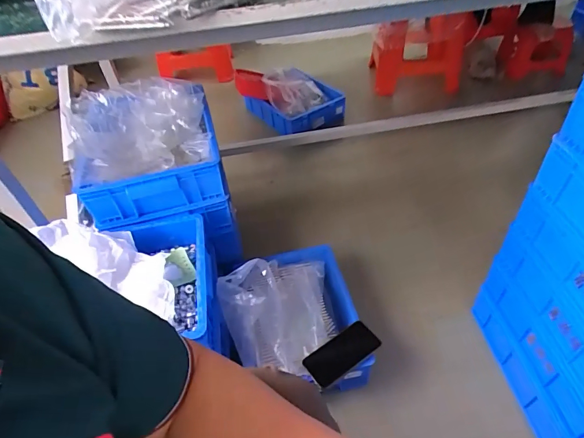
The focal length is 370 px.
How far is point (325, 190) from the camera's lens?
4.497ft

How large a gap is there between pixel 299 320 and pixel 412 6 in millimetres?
618

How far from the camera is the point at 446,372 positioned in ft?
2.920

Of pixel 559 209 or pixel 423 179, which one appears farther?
pixel 423 179

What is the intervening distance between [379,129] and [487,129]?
42.8cm

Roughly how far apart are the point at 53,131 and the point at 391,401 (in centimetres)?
163.7

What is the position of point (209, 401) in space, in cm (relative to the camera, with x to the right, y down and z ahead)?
(-7.6, 16.8, 34.2)

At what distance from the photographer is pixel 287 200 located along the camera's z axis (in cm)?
139.7

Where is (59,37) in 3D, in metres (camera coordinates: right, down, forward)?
(-0.239, -0.187, 0.383)

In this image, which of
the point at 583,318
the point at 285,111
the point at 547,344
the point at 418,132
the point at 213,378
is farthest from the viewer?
the point at 285,111

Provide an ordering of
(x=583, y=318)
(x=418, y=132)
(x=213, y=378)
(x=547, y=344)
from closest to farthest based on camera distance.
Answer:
(x=213, y=378)
(x=583, y=318)
(x=547, y=344)
(x=418, y=132)

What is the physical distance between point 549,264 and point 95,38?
0.780 metres

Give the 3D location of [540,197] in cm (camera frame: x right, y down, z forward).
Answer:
(44.4, -3.9, 66.5)

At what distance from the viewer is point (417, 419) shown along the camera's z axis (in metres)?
0.883

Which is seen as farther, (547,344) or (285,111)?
(285,111)

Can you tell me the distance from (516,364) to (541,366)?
8.2 cm

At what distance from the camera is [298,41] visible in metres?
2.002

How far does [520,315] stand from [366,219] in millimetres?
751

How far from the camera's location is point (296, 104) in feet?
4.884

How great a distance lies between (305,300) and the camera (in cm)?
82.4

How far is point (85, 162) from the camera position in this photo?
74.9 centimetres

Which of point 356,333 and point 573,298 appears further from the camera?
point 356,333

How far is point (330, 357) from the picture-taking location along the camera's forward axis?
755 mm
